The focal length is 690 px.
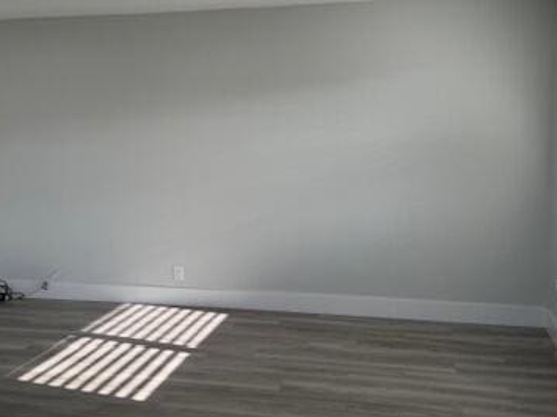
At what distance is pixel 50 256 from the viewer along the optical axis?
223 inches

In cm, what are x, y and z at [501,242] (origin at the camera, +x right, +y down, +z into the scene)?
(156, 23, 496)

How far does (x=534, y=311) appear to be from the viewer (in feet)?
16.3

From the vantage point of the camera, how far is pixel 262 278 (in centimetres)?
533

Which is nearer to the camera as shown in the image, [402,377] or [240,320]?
[402,377]

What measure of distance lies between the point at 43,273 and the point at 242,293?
5.66 ft

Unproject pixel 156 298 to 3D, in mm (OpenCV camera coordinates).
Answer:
(-985, 723, 5496)

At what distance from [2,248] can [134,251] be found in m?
1.20

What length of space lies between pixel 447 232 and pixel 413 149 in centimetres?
64

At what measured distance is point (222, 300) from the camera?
5409mm

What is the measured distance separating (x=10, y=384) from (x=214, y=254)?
1991 millimetres

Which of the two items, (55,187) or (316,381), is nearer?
(316,381)

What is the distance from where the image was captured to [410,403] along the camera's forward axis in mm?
3614

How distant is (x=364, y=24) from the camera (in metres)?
4.93

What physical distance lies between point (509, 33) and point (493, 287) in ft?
5.82

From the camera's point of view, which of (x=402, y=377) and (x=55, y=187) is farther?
(x=55, y=187)

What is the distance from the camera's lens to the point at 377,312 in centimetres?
519

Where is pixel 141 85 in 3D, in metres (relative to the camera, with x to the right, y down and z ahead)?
(-1.07, -0.97, 5.31)

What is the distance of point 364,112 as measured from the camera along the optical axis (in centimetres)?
502

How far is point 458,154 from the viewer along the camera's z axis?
493cm

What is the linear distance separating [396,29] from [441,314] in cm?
208
